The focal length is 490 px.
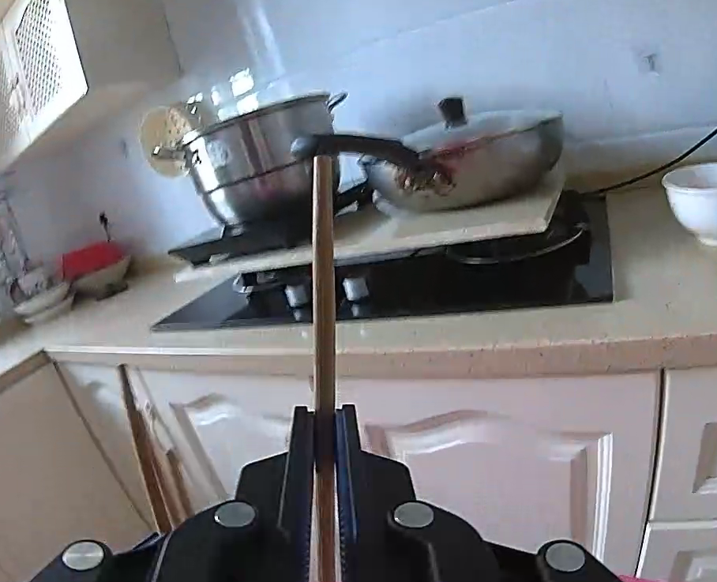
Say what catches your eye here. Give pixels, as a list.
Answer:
- chopstick (324, 317)

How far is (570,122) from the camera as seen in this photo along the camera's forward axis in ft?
2.77

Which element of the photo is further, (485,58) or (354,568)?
(485,58)

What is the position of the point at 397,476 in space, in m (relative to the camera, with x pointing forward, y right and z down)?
(0.093, 0.008, 0.037)

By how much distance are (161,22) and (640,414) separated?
141.6 cm

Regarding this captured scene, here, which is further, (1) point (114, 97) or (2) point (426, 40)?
(1) point (114, 97)

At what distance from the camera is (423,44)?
2.995 feet

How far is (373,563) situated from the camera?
0.07 metres

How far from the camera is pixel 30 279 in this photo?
53.81 inches

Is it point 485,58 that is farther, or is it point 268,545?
point 485,58

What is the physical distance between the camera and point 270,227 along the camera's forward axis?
780 millimetres

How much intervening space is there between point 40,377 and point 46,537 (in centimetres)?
42.4

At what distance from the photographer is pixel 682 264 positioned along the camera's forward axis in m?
0.48

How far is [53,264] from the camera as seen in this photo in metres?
1.50

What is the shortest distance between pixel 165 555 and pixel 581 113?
0.97m

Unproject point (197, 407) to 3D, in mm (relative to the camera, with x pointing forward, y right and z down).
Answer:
(774, -271, 196)

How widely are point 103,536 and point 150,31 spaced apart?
1.41 meters

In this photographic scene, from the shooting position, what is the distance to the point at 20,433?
922 millimetres
